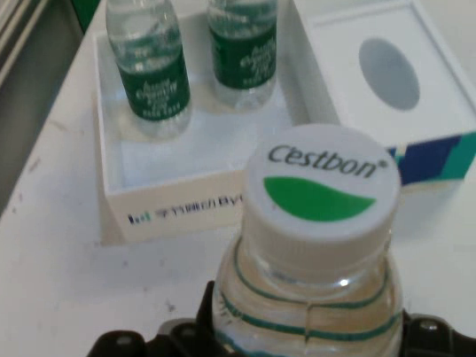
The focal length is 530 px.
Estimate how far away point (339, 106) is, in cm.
42.9
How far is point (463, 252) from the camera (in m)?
0.433
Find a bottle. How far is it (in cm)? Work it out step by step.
Location: (144, 33)
Endpoints: (120, 72), (184, 61)
Size in pixels = √((184 − 120)² + (72 − 61)²) = 65 px
Real size ≈ 5.6 cm
Distance from the camera = focal length × real size / size in pixels = 530 × 5.6 / 65 = 45.7 cm
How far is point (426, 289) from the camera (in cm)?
42.2
